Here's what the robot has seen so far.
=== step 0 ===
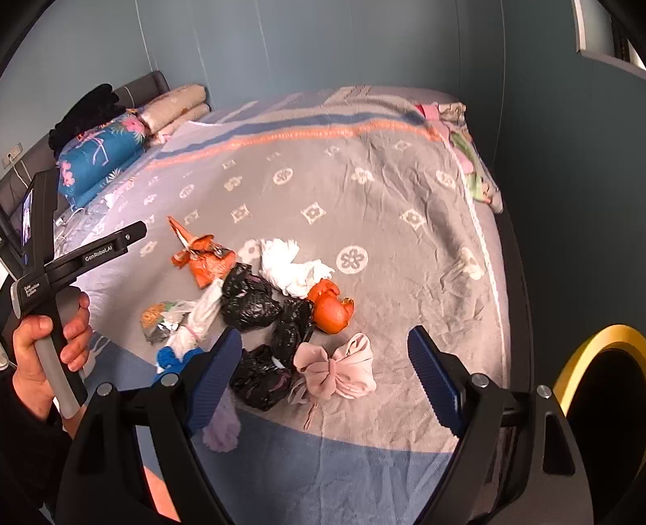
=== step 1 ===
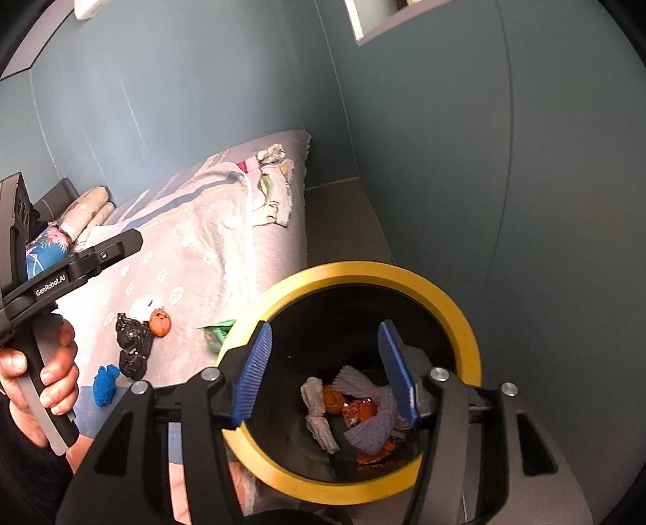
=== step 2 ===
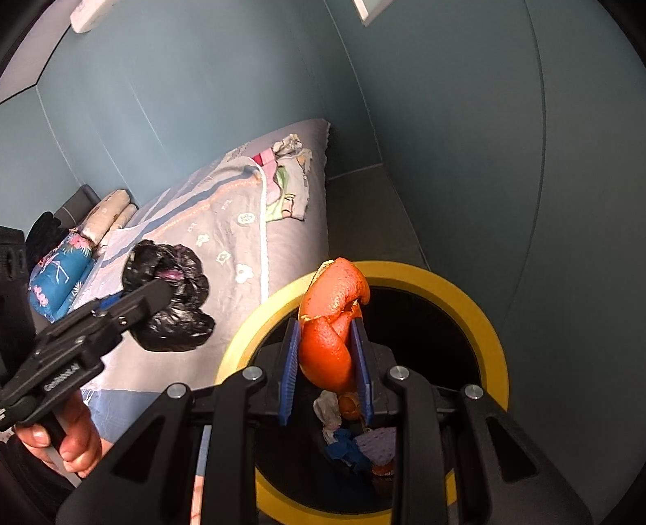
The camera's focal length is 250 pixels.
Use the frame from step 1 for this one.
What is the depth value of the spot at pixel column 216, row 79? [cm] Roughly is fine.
119 cm
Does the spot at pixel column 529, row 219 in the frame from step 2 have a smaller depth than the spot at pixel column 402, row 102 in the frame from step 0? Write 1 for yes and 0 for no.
1
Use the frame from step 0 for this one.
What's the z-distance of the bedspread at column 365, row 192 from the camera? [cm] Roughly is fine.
41 cm
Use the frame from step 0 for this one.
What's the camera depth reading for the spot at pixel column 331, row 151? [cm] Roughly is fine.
51 cm
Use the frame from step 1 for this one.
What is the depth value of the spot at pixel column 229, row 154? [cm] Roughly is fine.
136 cm
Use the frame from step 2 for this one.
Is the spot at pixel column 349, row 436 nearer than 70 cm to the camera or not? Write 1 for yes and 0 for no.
1
